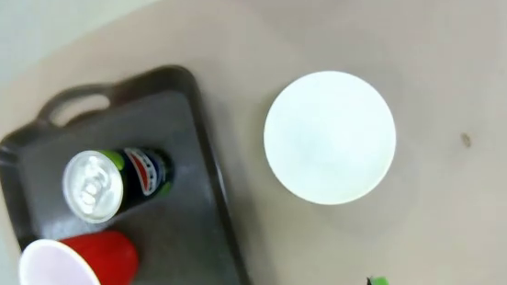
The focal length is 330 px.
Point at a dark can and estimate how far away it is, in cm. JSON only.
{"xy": [105, 182], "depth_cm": 23.0}
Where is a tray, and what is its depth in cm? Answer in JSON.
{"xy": [180, 231], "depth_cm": 33.4}
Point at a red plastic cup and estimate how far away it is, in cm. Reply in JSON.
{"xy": [75, 279], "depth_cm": 24.0}
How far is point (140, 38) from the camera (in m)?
0.309
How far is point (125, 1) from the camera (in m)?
1.002
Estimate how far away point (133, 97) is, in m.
0.318
